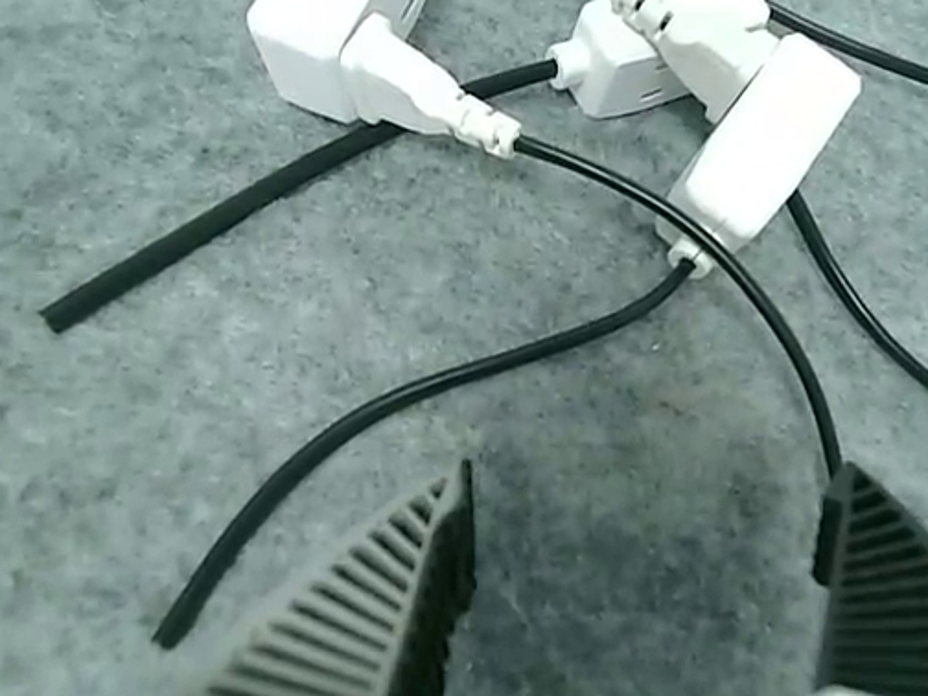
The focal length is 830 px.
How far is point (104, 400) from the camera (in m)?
0.155
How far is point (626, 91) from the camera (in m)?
0.209
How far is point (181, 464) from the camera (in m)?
0.154
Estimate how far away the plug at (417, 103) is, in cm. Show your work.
Physical size: about 3.2 cm
Edge pixels: (345, 46), (471, 145)
Size in the image = sqrt((471 - 345)^2 + (145 - 46)^2) = 160 px
Distance from the camera = focal length * physical size / size in the image = 830 * 3.2 / 160 = 16.6 cm
